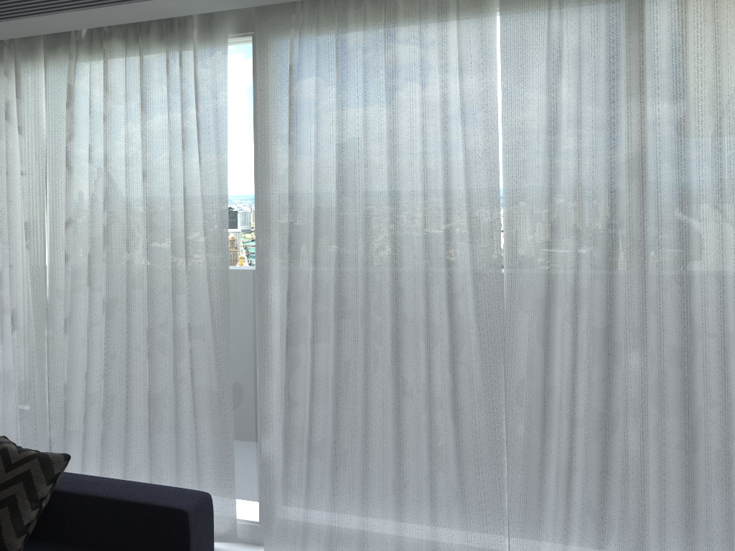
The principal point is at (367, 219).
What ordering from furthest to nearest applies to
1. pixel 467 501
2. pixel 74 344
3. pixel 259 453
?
1. pixel 74 344
2. pixel 259 453
3. pixel 467 501

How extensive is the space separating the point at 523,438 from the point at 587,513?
1.21 ft

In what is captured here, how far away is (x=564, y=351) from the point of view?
2.55 m

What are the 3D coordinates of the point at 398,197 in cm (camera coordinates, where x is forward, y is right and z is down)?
(269, 13, -9)

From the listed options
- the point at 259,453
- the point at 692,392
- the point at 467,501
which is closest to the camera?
the point at 692,392

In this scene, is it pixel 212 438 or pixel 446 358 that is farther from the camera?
pixel 212 438

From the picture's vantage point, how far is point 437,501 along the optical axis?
2.67 m

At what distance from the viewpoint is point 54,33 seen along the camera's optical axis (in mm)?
3372

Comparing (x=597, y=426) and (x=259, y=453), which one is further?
(x=259, y=453)

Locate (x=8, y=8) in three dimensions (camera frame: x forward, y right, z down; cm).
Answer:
(284, -161, -94)

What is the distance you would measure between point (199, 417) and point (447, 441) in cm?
121

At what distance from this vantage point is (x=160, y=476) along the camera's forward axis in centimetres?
316

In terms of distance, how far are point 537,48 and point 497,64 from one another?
0.88 ft

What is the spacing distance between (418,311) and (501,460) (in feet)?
2.27

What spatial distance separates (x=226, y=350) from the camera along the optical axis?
10.0 feet

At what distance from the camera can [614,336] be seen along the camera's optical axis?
2434mm

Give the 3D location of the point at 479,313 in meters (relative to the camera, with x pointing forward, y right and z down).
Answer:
(2.62, 0.46, 0.39)

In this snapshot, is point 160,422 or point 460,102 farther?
point 160,422

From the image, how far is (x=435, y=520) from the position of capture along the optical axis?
267 centimetres

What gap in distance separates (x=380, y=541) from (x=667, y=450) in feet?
4.16

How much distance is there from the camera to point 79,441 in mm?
3350

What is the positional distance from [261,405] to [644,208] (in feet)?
6.11

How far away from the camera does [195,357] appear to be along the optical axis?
10.1 ft
